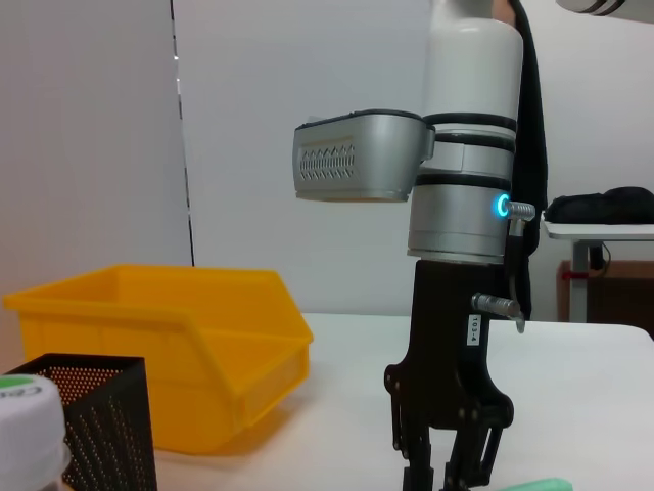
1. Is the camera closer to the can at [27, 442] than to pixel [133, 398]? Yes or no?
yes
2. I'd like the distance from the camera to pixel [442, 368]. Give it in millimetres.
approximately 346 mm
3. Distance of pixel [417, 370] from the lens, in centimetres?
approximately 35.6 cm
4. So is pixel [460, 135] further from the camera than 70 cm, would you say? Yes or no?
no
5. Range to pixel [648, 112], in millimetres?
approximately 2314 mm
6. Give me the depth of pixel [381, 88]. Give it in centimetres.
approximately 81.8 cm
